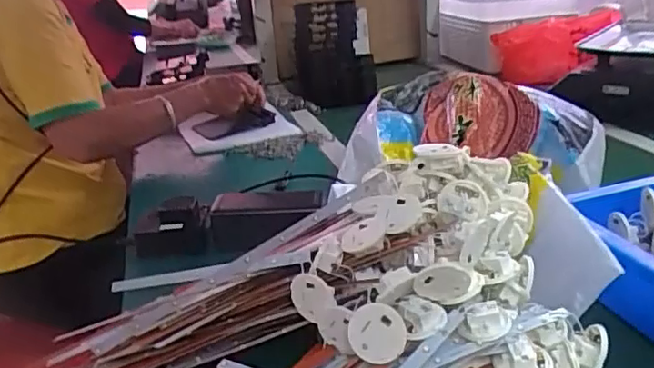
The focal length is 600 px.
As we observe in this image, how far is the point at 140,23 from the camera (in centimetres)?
257.3

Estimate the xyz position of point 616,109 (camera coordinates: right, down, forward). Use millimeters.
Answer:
(528, -136, 1100)

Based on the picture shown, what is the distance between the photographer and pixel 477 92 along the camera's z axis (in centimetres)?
71.6

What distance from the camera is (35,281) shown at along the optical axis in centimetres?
144.7

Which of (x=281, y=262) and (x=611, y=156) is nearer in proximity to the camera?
(x=281, y=262)

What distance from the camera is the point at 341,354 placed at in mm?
438

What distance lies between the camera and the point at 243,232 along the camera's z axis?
68.3 centimetres

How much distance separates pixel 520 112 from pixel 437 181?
0.252 meters

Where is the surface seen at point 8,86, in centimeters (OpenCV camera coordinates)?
(-49.0, -15.0, 92.0)

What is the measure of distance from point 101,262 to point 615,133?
3.675 feet

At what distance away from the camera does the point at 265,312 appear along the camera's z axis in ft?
1.576

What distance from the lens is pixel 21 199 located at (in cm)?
98.7

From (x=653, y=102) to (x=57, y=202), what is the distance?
103.7cm

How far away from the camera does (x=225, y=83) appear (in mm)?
1116

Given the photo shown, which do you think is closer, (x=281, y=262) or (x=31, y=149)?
(x=281, y=262)

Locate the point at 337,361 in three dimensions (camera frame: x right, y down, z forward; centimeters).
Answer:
(0.8, 12.8, 43.5)

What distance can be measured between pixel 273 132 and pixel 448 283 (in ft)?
2.421

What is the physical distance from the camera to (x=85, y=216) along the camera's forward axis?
103.4 cm

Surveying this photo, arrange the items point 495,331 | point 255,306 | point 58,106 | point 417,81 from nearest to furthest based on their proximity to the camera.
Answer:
point 495,331
point 255,306
point 417,81
point 58,106

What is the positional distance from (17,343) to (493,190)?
888 millimetres

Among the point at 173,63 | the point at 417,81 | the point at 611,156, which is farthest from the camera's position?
the point at 173,63

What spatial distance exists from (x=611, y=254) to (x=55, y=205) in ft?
2.842
